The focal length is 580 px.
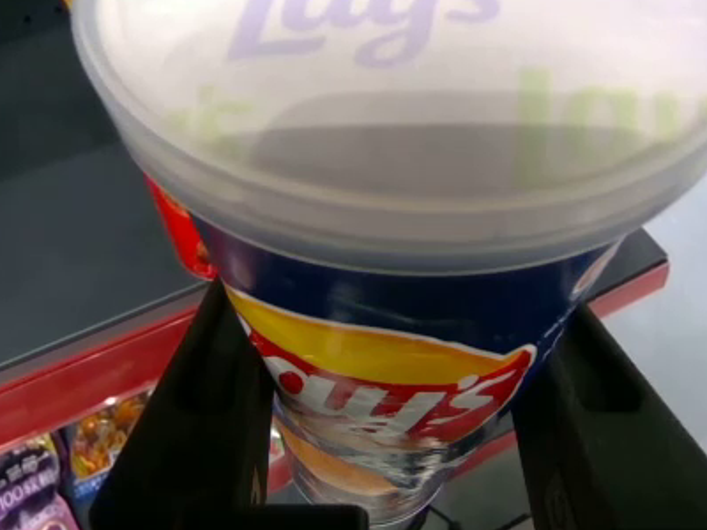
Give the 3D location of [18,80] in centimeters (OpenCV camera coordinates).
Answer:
(-25.7, -14.1, 43.1)

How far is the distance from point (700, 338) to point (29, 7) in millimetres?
1380

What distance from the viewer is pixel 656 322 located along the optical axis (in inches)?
51.73

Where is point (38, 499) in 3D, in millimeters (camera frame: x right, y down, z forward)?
(-360, 266, 646)

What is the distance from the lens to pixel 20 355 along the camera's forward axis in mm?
304

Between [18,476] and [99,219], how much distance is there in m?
0.47

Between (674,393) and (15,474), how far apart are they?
3.994 ft

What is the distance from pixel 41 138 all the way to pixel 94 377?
0.19 meters

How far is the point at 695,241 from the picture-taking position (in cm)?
141.6

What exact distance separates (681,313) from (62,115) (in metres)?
1.34

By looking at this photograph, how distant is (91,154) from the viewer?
387 millimetres

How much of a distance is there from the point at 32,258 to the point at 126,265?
0.195ft

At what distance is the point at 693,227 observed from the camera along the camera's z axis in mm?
1436

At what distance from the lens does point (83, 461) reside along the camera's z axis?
2.136 ft

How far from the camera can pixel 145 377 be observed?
0.33 meters

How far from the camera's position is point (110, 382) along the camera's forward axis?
1.044 ft

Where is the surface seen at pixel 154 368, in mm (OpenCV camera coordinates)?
(-114, 59, 326)

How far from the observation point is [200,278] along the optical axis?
12.83 inches
